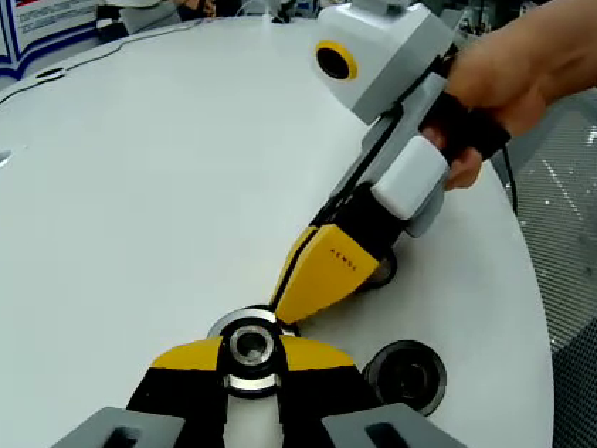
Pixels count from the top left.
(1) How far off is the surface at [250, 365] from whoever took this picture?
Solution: Roughly 12 cm.
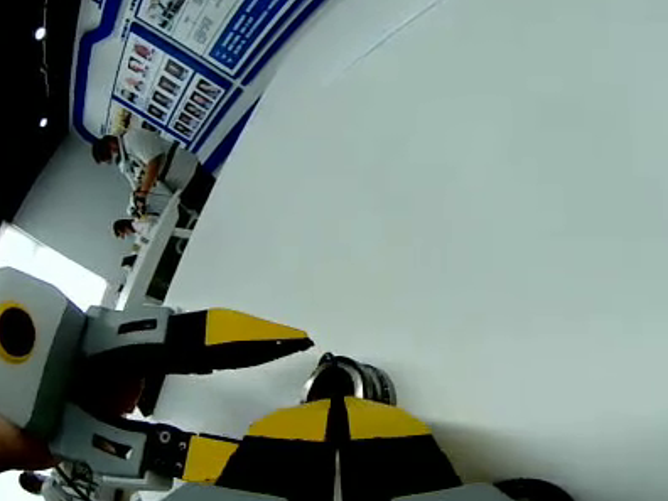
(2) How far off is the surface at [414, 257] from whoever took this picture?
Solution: Roughly 17 cm.
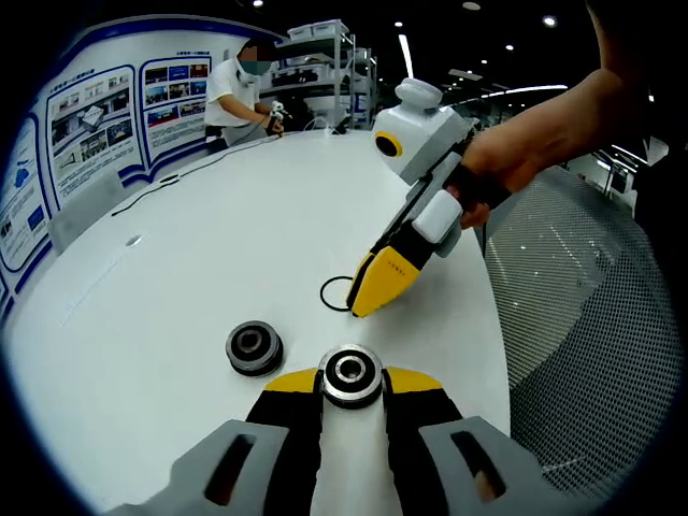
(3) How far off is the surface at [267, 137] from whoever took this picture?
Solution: Roughly 135 cm.
